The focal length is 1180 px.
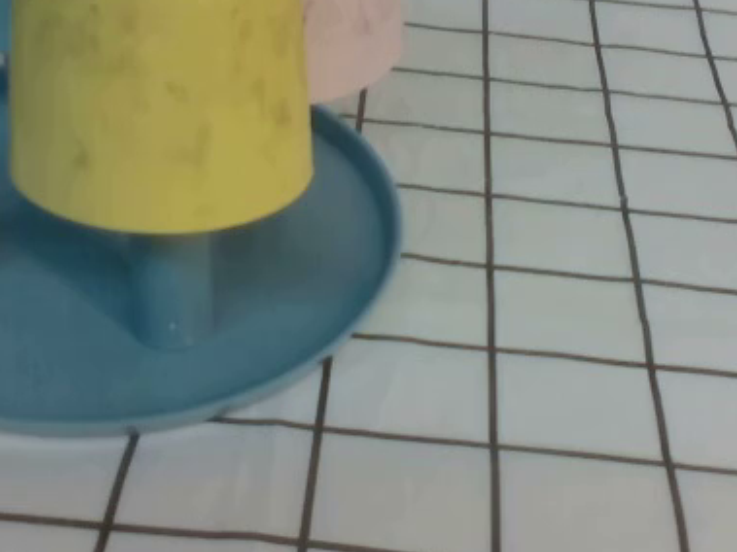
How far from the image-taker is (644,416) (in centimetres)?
33.9

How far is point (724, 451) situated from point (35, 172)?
0.200m

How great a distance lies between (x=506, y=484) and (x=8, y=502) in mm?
128

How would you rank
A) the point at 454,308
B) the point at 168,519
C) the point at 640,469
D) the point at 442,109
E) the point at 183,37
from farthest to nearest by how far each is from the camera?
the point at 442,109
the point at 454,308
the point at 640,469
the point at 168,519
the point at 183,37

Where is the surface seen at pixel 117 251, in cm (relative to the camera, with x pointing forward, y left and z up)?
(37.2, 7.8, 0.8)

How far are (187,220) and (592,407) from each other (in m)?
0.133

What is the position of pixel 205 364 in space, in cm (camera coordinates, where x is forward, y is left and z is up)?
(33.6, 4.6, -2.5)

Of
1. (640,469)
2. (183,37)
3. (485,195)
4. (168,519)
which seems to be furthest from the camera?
(485,195)

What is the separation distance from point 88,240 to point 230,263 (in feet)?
0.148

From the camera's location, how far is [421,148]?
1.433ft

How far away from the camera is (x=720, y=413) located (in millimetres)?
343

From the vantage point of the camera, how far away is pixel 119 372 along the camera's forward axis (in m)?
0.332

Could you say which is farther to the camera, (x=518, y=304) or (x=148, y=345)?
(x=518, y=304)

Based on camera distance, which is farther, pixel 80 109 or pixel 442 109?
pixel 442 109

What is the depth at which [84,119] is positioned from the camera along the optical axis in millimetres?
269

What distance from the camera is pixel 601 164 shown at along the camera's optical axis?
439mm

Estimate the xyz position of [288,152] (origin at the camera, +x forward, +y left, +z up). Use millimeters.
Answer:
(291, 20, 30)

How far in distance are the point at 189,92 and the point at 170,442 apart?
10.0cm

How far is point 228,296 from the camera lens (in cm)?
36.0

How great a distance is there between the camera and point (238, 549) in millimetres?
291

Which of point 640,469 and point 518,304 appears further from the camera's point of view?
point 518,304

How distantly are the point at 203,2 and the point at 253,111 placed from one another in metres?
0.028

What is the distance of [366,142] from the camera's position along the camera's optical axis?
0.425 m
